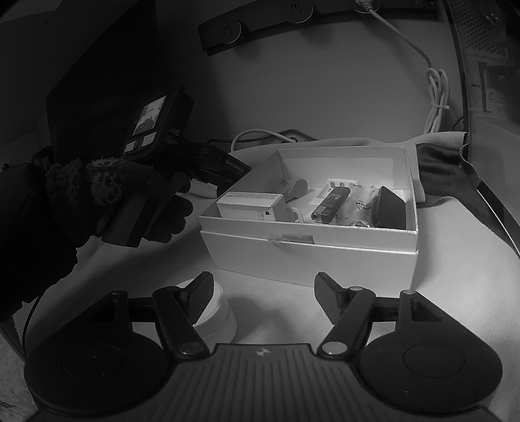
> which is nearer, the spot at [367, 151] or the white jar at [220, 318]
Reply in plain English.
Between the white jar at [220, 318] and the spot at [367, 151], the nearer to the camera turns out to be the white jar at [220, 318].
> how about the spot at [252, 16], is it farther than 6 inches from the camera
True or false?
true
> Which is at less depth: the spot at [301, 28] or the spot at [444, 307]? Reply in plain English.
The spot at [301, 28] and the spot at [444, 307] differ in depth, and the closer of them is the spot at [444, 307].
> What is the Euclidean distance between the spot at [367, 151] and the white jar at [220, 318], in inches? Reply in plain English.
Between the spot at [367, 151] and the white jar at [220, 318], the distance is 11.1 inches.
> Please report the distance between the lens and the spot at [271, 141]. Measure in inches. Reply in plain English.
From the viewpoint of this photo, the spot at [271, 141] is 20.6 inches away.
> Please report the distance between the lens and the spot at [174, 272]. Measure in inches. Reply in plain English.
The depth of the spot at [174, 272] is 10.9 inches.
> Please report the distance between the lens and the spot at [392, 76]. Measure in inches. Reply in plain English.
From the lens, the spot at [392, 76] is about 14.1 inches away.
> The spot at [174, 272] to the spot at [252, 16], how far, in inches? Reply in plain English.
In the real scene, the spot at [174, 272] and the spot at [252, 16] are separated by 19.4 inches, point to point.
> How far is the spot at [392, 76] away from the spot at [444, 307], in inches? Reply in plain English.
The spot at [444, 307] lies at a distance from the spot at [392, 76] of about 15.8 inches.
